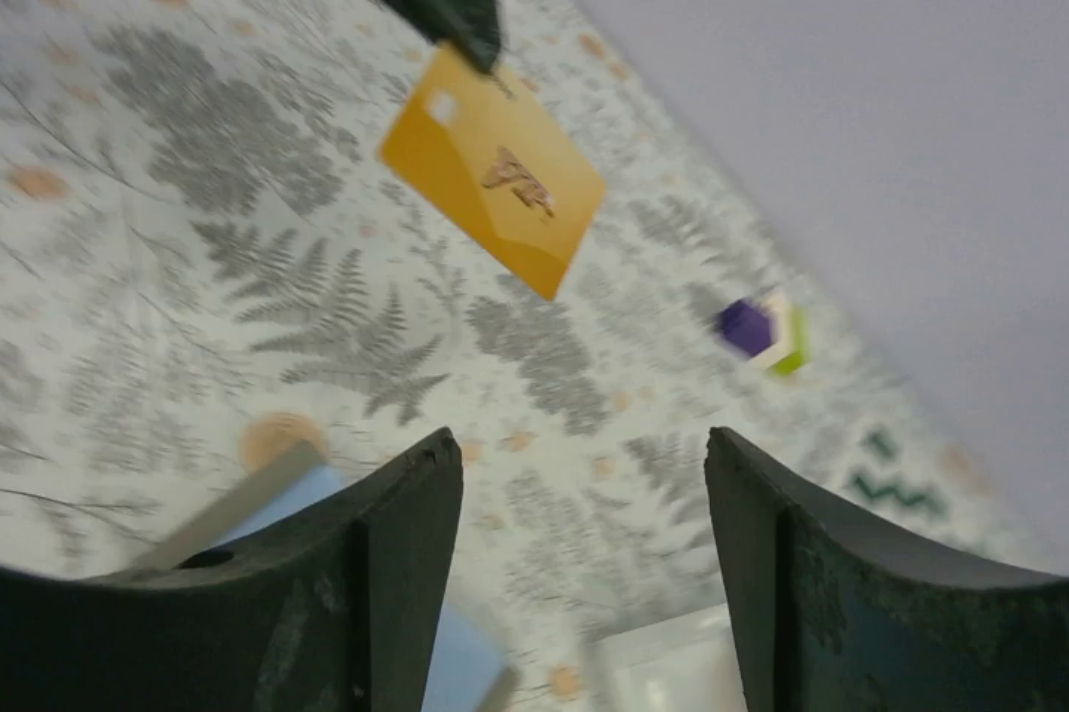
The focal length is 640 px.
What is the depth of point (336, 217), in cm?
38.8
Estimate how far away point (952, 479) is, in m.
0.704
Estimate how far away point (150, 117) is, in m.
0.347
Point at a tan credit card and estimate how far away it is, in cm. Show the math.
Pixel: (477, 147)
Endpoints: (415, 91), (584, 232)
Apparent size = √((584 - 415)² + (232 - 91)²) = 220 px
Actual size ≈ 7.5 cm
Depth = focal length × actual size / apparent size = 640 × 7.5 / 220 = 21.8 cm
